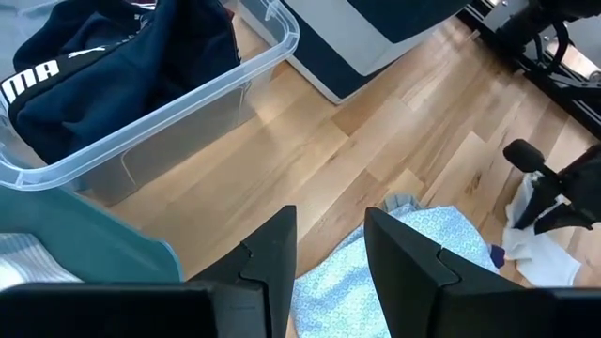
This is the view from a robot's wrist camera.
- What's the z-distance of the spot at column 147, row 84 from the camera?
- 23.3 cm.
- What's the z-distance of the spot at column 146, row 60 from the camera?
- 23.0 cm.
- What's the z-distance of the spot at column 485, row 173 from the camera?
- 48.7 cm.
